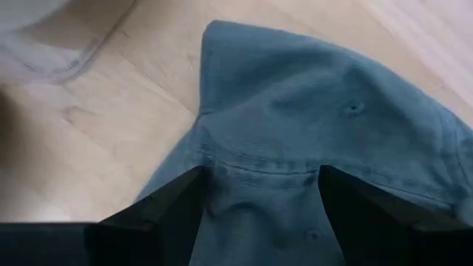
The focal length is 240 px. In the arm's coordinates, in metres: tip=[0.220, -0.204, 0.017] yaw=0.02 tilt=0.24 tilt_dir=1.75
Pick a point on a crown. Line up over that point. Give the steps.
Crown: at (258, 169)
Spot straight below the gripper: (259, 170)
Gap right in the image ≈ -0.001 m
Gap up in the image ≈ 0.001 m
Image right, in the arm's axes = (cos(yaw), sin(yaw)) = (cos(0.02), sin(0.02)) = (1.000, 0.020)
Image up, in the arm's axes = (-sin(yaw), cos(yaw)) = (-0.020, 1.000)
Move = gap right * image right + gap up * image up = -0.001 * (1.000, 0.020) + 0.001 * (-0.020, 1.000) = (-0.001, 0.001) m
Target = tip + move = (0.220, -0.204) + (-0.001, 0.001) = (0.219, -0.203) m
Distance to move = sqrt((-0.001)^2 + 0.001^2) = 0.001 m
Already lined up (within 0.02 m)? 0.001 < 0.02, so yes
